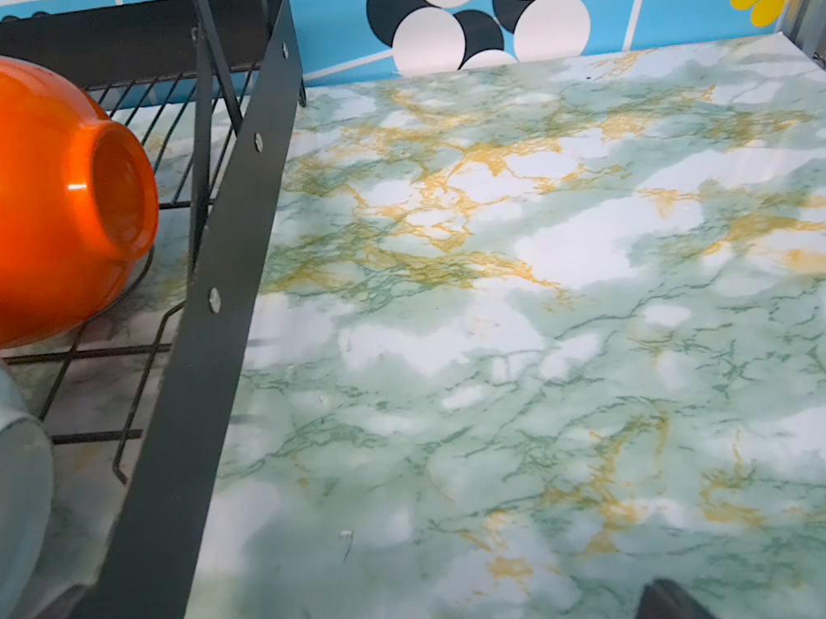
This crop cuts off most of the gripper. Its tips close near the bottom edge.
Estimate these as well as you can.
(1) Need the vertical delta between the gripper's pointing axis and the orange bowl at pixel column 7, row 184 in gripper coordinates.
Solution: Up: 3.9 cm
(2) Before grasping the orange bowl at pixel column 7, row 184, does the gripper need to go left?
Solution: Yes
(3) Project the fingertip-to-orange bowl at pixel column 7, row 184 vector onto the approach axis: how long is it?
Solution: About 11.4 cm
